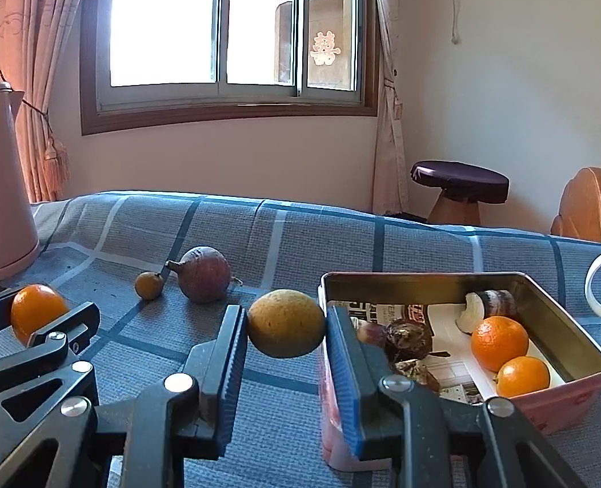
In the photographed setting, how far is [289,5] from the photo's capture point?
1543mm

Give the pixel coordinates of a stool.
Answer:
(460, 186)

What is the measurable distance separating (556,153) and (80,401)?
2.517 metres

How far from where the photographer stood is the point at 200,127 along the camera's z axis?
1.300 meters

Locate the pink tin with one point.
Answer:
(583,394)

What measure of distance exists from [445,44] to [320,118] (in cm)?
117.0

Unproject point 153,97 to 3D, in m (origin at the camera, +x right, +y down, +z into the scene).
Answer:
(-0.552, -0.548, 1.156)

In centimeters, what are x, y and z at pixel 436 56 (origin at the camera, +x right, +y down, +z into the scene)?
(98.5, -131.2, 209.5)

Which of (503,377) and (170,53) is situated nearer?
(503,377)

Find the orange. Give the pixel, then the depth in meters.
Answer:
(37,310), 0.133 meters

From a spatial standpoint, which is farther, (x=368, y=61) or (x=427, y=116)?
(x=427, y=116)

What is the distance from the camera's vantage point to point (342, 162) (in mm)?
2092

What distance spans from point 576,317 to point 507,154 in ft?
7.112

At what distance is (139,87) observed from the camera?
109.7 cm

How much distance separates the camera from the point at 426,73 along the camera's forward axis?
219.0 centimetres

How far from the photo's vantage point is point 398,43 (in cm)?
207.9

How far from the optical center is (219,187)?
4.797ft

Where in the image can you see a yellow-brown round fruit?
[287, 330]

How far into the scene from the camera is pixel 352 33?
1954mm

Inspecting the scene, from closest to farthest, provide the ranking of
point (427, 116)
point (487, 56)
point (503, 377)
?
point (503, 377) < point (487, 56) < point (427, 116)

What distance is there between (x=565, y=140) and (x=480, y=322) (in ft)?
7.435
